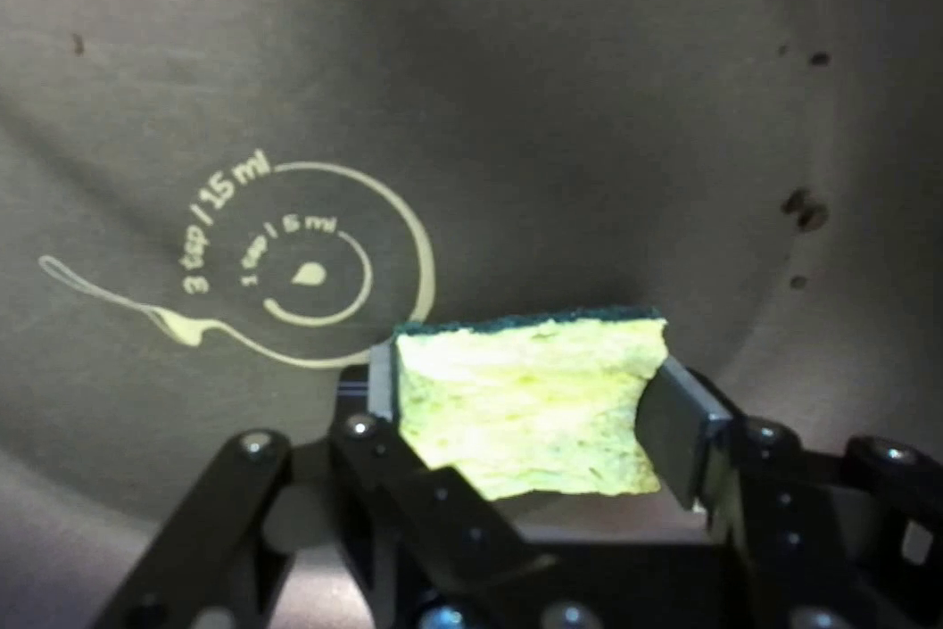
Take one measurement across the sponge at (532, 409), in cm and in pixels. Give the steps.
Physical size ≈ 4.3 cm
Edges: (529, 319), (536, 491)
Size in pixels = sqrt((536 - 529)^2 + (491 - 319)^2) = 172 px
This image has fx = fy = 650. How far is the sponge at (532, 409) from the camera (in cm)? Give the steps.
Distance from the camera = focal length * physical size / size in pixels = 650 * 4.3 / 172 = 16.2 cm
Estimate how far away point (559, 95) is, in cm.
13.0
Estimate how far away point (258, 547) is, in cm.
10.1
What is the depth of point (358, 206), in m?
0.146
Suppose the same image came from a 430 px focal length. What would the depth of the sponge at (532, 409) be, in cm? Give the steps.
Distance from the camera = focal length * physical size / size in pixels = 430 * 4.3 / 172 = 10.8 cm
